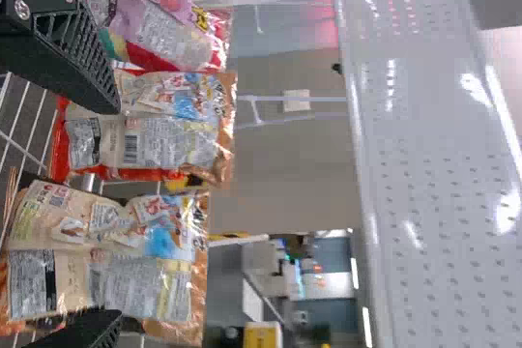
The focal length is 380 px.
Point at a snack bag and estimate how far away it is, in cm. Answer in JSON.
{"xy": [170, 134], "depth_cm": 43.6}
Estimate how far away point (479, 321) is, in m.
0.37
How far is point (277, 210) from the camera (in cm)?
200.9
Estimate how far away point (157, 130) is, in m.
0.43
